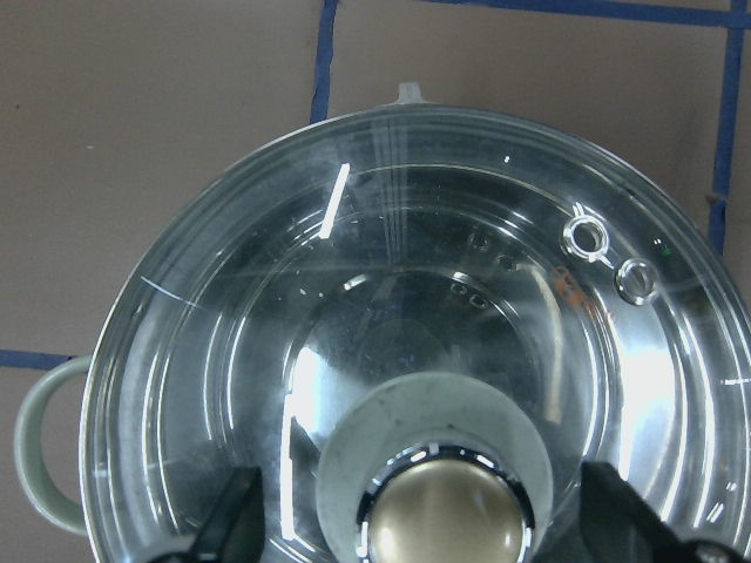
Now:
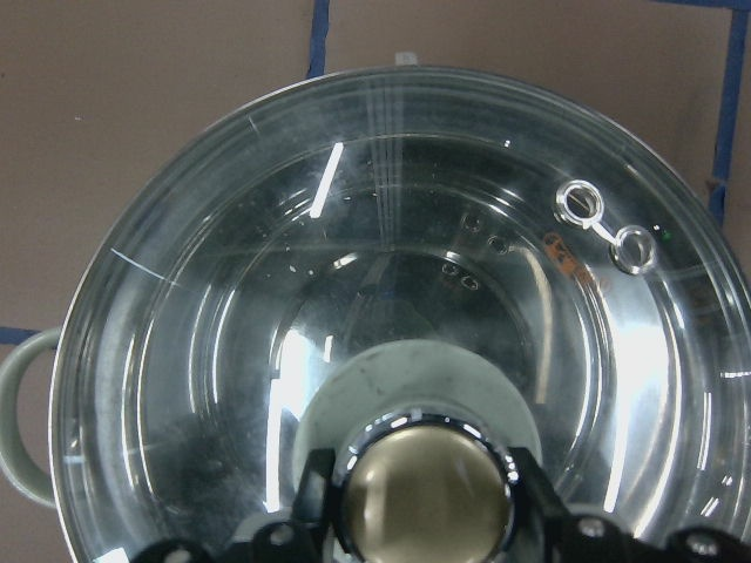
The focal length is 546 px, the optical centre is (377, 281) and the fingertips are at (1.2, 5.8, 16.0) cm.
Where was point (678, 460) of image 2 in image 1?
[684, 480]
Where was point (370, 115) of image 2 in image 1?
[376, 149]
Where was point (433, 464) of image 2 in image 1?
[452, 496]
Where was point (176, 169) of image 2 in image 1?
[198, 207]
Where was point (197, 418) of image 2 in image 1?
[214, 443]
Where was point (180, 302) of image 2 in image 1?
[195, 330]
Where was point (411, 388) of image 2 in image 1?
[428, 419]
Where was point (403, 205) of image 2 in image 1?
[409, 227]
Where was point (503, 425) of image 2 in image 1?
[516, 453]
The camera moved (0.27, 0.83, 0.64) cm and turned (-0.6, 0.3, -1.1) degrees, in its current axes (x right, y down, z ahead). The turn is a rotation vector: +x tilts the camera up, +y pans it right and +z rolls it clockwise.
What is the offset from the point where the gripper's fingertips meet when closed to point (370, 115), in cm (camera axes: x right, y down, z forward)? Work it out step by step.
Same point in image 1: (376, 149)
Lens distortion: small
With the camera's turn undone = (376, 149) rotated by (0.6, -0.3, 1.1) degrees = (376, 143)
Disparity in y = 143 - 115 = 28 px
Pixels from centre = 143 - 281 = -138 px
Depth = (focal length * move down - pixels from centre * move ahead) / disparity = (546 * 0.83 - (-138) * 0.64) / 28 = (453.18 - (-88.32)) / 28 = 541.5 / 28 = 19.3 cm
Right of the camera = (x - centre x) * depth / focal length = (370 - 377) * 19.3 / 546 = -0.2 cm
Down from the camera = (y - centre y) * depth / focal length = (115 - 281) * 19.3 / 546 = -5.9 cm
From the fingertips = (right, down, depth) - fingertips = (-0.2, -5.9, 19.3) - (1.2, 5.8, 16.0) = (-1.4, -11.7, 3.3) cm
Between the fingers? no
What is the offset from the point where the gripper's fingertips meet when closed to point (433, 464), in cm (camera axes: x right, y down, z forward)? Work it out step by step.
Same point in image 1: (452, 496)
Lens distortion: small
With the camera's turn undone = (452, 496) rotated by (0.6, -0.3, 1.1) degrees = (445, 491)
Disparity in y = 491 - 464 = 27 px
Pixels from centre = 491 - 281 = 210 px
Depth = (focal length * move down - pixels from centre * move ahead) / disparity = (546 * 0.83 - 210 * 0.64) / 27 = (453.18 - 134.4) / 27 = 318.78 / 27 = 11.8 cm
Right of the camera = (x - centre x) * depth / focal length = (433 - 377) * 11.8 / 546 = 1.2 cm
Down from the camera = (y - centre y) * depth / focal length = (464 - 281) * 11.8 / 546 = 4.0 cm
From the fingertips = (right, down, depth) - fingertips = (1.2, 4.0, 11.8) - (1.2, 5.8, 16.0) = (0.0, -1.8, -4.2) cm
Between the fingers? no
